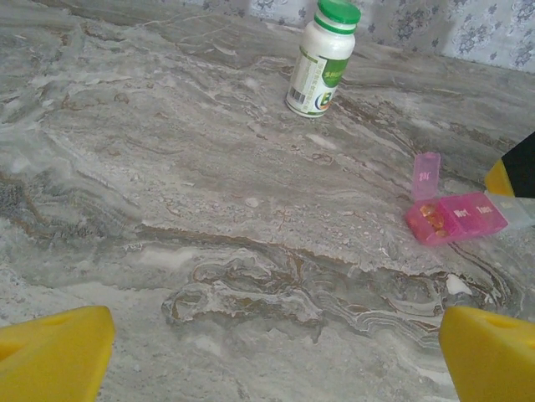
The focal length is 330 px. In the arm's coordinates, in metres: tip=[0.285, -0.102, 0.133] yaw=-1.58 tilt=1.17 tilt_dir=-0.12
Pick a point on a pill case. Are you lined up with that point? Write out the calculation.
Pill case: at (459, 217)
Where the gripper would land if lowered vertically: (225, 400)
Offset right in the image: about 0.186 m
Offset up in the image: about 0.140 m
Image right, in the arm's axes = (cos(yaw), sin(yaw)) = (cos(-1.58), sin(-1.58)) = (-0.009, -1.000)
Image up, in the arm's axes = (-sin(yaw), cos(yaw)) = (1.000, -0.009)
Move = offset right * image right + offset up * image up = 0.186 * (-0.009, -1.000) + 0.140 * (1.000, -0.009) = (0.138, -0.187) m
Goal = tip + move = (0.285, -0.102) + (0.138, -0.187) = (0.423, -0.289) m
Length of the move = sqrt(0.138^2 + (-0.187)^2) = 0.232 m
Lined up (within 0.02 m)? 0.232 >= 0.02, so no
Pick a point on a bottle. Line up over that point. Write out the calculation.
Bottle: at (322, 59)
Where the gripper would land if lowered vertically: (225, 400)
Offset right in the image: about 0.056 m
Offset up in the image: about 0.266 m
Image right, in the arm's axes = (cos(yaw), sin(yaw)) = (cos(-1.58), sin(-1.58)) = (-0.009, -1.000)
Image up, in the arm's axes = (-sin(yaw), cos(yaw)) = (1.000, -0.009)
Move = offset right * image right + offset up * image up = 0.056 * (-0.009, -1.000) + 0.266 * (1.000, -0.009) = (0.265, -0.058) m
Goal = tip + move = (0.285, -0.102) + (0.265, -0.058) = (0.550, -0.160) m
Length of the move = sqrt(0.265^2 + (-0.058)^2) = 0.271 m
Lined up to begin with (within 0.02 m)? 0.271 >= 0.02, so no
